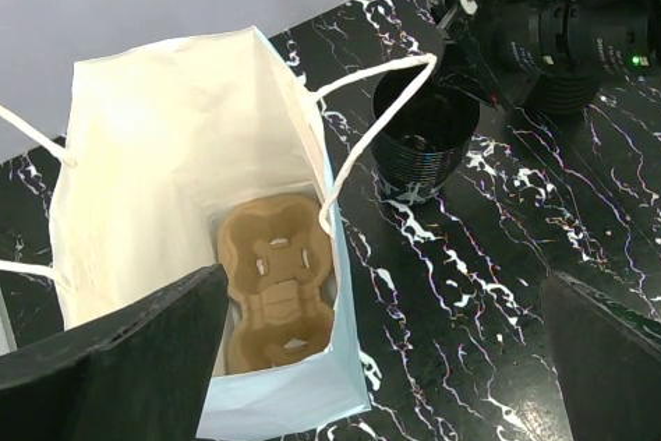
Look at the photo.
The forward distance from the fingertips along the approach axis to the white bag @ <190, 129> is 22 cm.
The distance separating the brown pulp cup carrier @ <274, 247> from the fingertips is 42 cm.
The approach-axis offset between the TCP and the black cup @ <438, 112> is 32 cm.
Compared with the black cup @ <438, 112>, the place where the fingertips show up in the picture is lower.
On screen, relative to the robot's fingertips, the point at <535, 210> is higher.
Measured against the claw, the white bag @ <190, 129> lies left.
